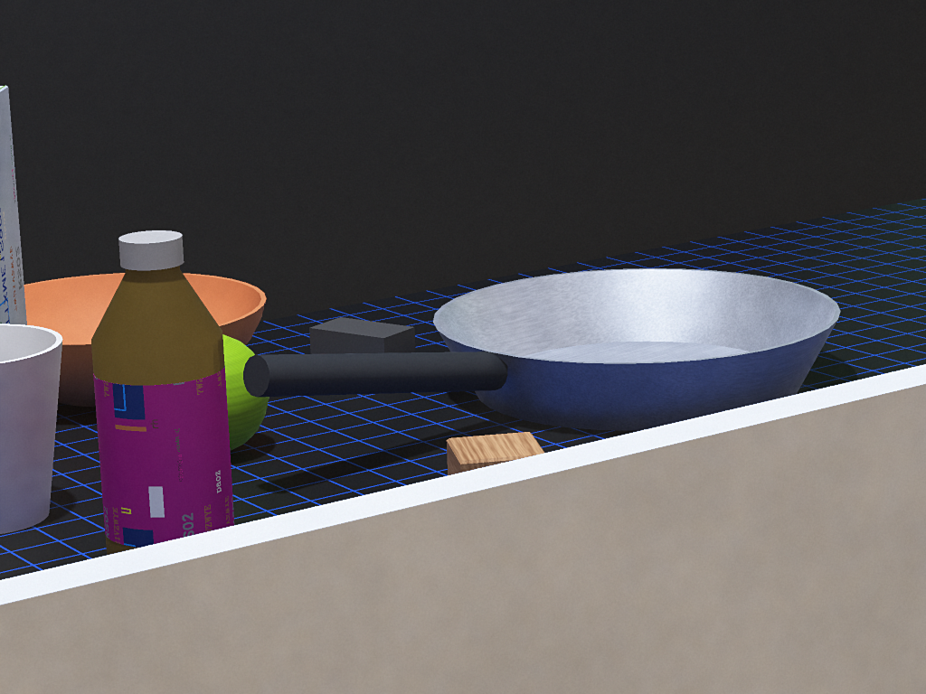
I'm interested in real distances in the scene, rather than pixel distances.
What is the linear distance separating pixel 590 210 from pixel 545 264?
0.202 ft

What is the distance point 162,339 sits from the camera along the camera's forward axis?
1.217 m

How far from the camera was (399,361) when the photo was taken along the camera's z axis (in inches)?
55.30

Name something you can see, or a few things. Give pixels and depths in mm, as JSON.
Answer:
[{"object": "pan", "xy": [595, 333], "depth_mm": 1639}]

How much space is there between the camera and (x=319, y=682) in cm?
81.6

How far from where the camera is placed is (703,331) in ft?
5.346

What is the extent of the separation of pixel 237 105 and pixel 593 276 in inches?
16.47

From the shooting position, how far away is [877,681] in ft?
3.142

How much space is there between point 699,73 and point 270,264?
17.20 inches

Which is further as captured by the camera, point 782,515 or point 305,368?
point 305,368

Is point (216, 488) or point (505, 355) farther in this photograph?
point (505, 355)

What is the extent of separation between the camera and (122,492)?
1237 mm

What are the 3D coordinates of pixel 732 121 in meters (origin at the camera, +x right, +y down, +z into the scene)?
(0.231, -0.193, 2.232)

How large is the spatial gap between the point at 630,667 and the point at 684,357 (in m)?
0.720

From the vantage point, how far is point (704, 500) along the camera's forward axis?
89.3 centimetres

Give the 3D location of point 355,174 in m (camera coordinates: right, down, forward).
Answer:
(-0.083, -0.134, 2.025)

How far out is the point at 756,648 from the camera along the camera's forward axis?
920 mm

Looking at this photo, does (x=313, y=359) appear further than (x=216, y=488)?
Yes
